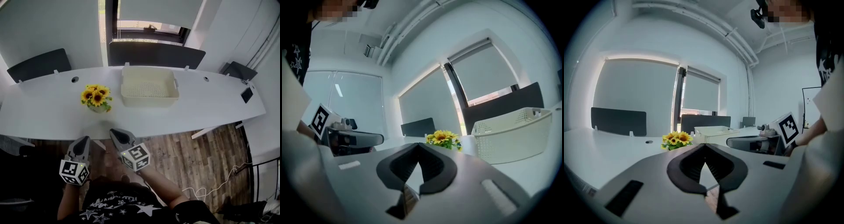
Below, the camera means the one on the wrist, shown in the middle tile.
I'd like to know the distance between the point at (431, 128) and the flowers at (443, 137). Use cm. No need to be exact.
The Euclidean distance from the point at (431, 128) to the flowers at (443, 137) measures 50 cm.

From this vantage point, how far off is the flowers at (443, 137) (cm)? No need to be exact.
From the lens, the flowers at (443, 137) is about 29 cm away.

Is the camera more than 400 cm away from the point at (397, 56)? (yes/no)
no

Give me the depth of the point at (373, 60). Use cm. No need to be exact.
The estimated depth of the point at (373, 60) from the camera is 136 cm.

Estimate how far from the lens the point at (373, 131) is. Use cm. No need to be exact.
Looking through the camera, the point at (373, 131) is about 113 cm away.

